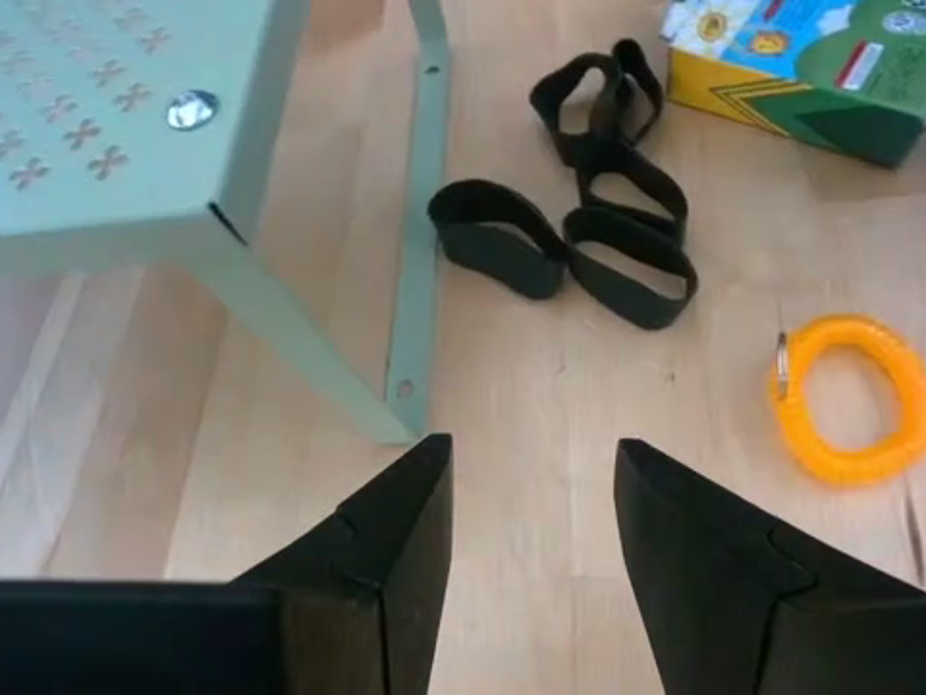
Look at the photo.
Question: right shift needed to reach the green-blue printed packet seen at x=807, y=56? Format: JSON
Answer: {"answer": true}

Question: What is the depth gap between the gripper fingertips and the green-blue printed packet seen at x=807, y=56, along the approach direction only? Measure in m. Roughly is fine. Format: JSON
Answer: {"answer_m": 0.18}

